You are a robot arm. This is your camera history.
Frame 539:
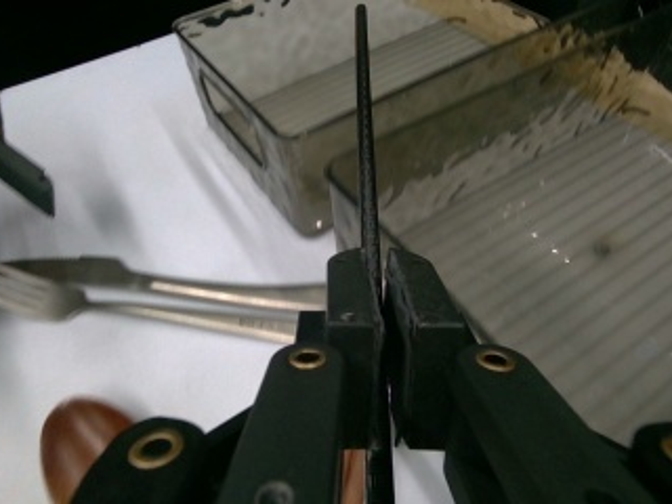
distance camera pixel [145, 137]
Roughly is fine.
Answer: 35 cm
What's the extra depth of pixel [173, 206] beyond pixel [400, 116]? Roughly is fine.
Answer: 6 cm
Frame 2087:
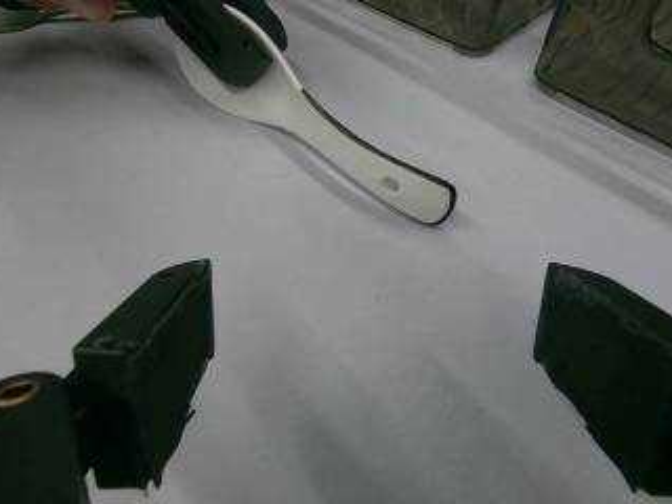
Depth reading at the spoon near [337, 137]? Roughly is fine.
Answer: 17 cm
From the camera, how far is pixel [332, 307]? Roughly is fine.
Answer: 14 cm
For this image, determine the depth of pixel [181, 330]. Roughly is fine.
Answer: 8 cm
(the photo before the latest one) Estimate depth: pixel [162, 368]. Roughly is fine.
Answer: 23 cm
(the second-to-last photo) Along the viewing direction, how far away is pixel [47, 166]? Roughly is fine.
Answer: 33 cm
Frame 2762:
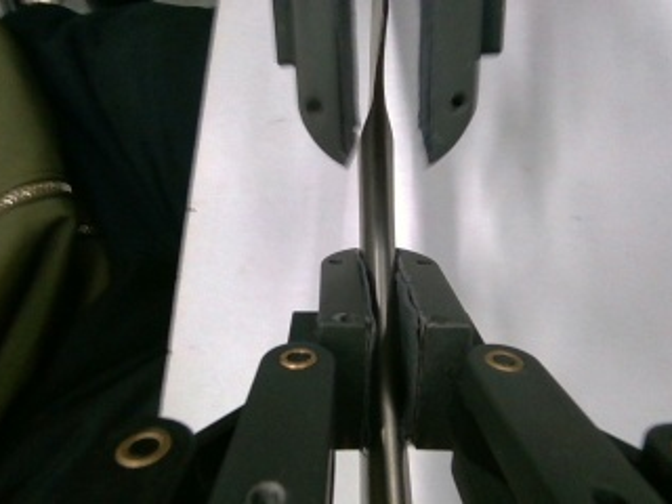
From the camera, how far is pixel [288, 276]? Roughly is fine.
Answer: 15 cm
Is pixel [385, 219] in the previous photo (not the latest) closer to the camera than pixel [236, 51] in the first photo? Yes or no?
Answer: yes
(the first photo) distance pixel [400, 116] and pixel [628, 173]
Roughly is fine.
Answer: 16 cm
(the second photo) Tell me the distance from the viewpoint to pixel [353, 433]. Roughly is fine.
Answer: 12 cm
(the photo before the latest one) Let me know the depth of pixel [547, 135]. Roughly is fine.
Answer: 18 cm
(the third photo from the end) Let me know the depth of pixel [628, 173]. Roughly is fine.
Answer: 29 cm
